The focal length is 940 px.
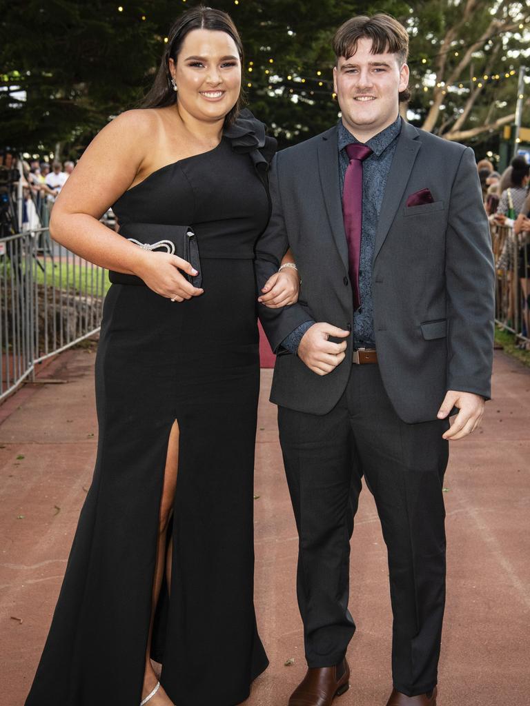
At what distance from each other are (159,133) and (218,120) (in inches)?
8.9

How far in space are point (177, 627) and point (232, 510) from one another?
0.44 meters

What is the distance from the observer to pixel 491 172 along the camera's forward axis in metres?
16.2

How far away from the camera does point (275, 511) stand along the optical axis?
5359mm

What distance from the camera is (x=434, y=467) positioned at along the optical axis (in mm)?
3078

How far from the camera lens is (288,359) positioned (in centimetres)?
324

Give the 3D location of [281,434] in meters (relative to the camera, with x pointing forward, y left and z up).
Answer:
(3.27, -0.06, -0.28)

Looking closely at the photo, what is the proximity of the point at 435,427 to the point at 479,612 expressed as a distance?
4.41ft

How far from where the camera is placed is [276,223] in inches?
126

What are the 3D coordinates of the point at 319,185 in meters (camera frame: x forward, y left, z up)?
(3.10, -0.18, 0.56)

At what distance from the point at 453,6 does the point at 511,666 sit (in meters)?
30.8

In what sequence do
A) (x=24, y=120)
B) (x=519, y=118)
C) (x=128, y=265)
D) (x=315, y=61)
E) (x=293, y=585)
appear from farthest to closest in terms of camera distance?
(x=519, y=118), (x=315, y=61), (x=24, y=120), (x=293, y=585), (x=128, y=265)

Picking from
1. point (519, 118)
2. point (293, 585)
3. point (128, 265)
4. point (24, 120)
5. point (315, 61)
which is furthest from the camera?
point (519, 118)

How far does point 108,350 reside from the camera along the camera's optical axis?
3.08 meters

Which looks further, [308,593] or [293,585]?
[293,585]

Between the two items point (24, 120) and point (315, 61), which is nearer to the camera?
point (24, 120)

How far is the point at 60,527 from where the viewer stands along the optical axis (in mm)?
5094

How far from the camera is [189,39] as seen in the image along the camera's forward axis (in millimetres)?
2992

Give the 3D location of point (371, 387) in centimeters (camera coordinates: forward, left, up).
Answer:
(307, -35, -11)

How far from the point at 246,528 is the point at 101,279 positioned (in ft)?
32.0

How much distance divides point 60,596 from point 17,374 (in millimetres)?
5910

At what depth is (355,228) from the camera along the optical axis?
120 inches

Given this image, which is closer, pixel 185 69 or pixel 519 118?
pixel 185 69
